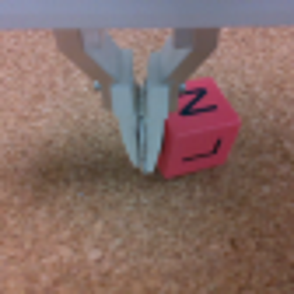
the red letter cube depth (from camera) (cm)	17
